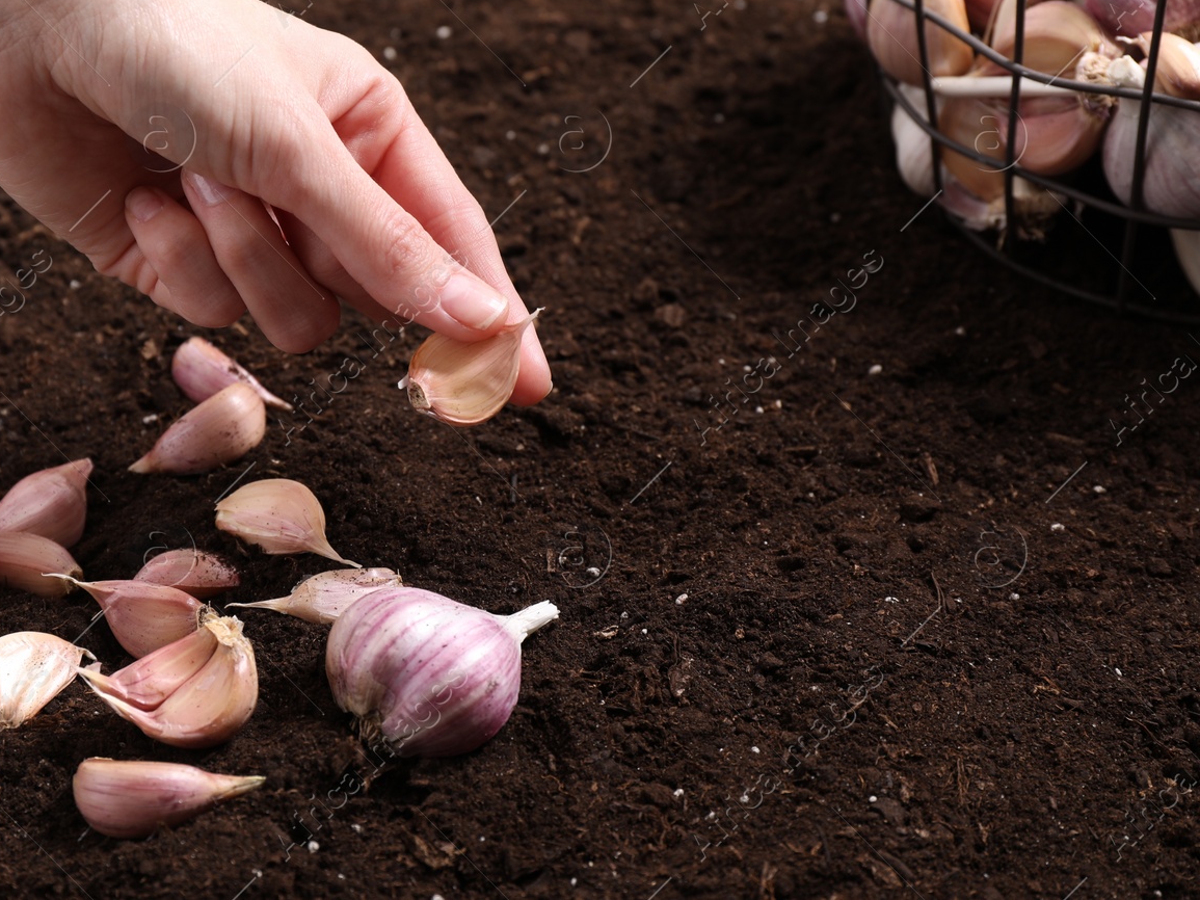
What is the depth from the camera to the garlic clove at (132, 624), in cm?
78.5
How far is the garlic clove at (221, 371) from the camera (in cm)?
85.1
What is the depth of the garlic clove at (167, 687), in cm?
76.5
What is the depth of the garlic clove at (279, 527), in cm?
80.1
